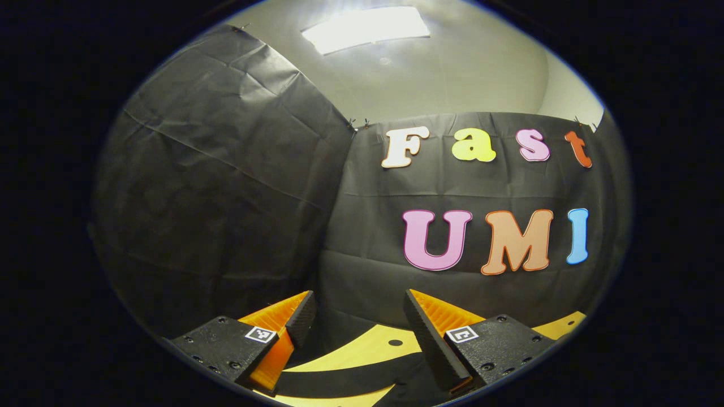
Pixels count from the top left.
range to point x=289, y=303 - 116 mm
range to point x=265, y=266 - 539 mm
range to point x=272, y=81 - 493 mm
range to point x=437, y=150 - 786 mm
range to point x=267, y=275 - 543 mm
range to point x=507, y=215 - 537 mm
